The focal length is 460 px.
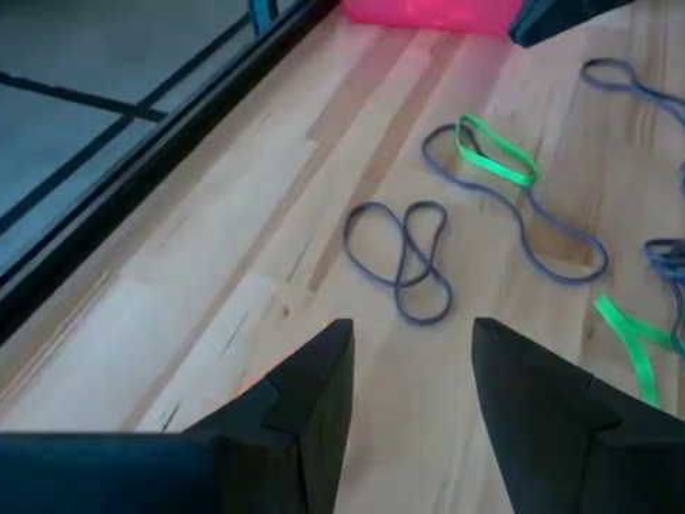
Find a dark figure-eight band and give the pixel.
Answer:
(403,257)

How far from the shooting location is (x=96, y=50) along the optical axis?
2317 millimetres

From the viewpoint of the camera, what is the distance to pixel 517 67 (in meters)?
0.369

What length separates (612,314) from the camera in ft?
0.677

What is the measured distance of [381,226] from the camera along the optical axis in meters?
0.275

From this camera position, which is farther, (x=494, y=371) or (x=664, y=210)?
(x=664, y=210)

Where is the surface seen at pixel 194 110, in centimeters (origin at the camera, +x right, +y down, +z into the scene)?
(-10.4, -10.4, 33.6)

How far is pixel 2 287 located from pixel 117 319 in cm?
6.1

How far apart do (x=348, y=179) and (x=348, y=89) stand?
0.350 ft

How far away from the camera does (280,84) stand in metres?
0.384

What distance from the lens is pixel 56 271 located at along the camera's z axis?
0.886 ft

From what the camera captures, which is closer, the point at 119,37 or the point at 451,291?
the point at 451,291

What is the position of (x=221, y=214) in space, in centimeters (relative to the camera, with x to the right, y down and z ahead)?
(-7.4, -2.6, 29.5)

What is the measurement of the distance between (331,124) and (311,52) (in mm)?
113

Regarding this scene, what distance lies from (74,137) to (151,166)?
184.2cm

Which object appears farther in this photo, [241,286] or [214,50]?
[214,50]

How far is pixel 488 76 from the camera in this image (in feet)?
1.199

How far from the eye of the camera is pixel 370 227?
275 mm
